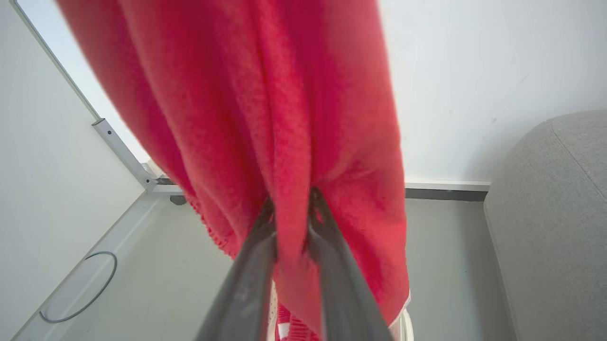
**Question:** Which is the far one, the point at (114, 307) or the point at (456, 126)?
**Answer:** point at (114, 307)

**Question:** Looking at this photo, what's the depth of the point at (96, 223) (cm)? Leave out the unit.
**Answer:** 75.7

**Question:** Find the depth of the point at (547, 196). (in cm) Leave out the unit.
**Answer:** 31.0

**Question:** Depth estimate for the point at (459, 234), please. (in cm) Leave out the unit.
**Answer:** 59.3

**Question:** Can you estimate how far the point at (96, 223) is from the point at (547, 196) (cm)? Leave out the unit.
**Answer:** 113.5

**Question:** what depth is the point at (58, 313) at
(in cm) Leave out the unit.
**Answer:** 66.7

**Question:** Taking depth into account, what's the distance between the point at (459, 234) and the point at (456, 126) (cm)? Leave out the unit.
**Answer:** 27.5

**Question:** For this image, determine the depth of the point at (541, 94). (in cm) Leave out the unit.
**Answer:** 44.5

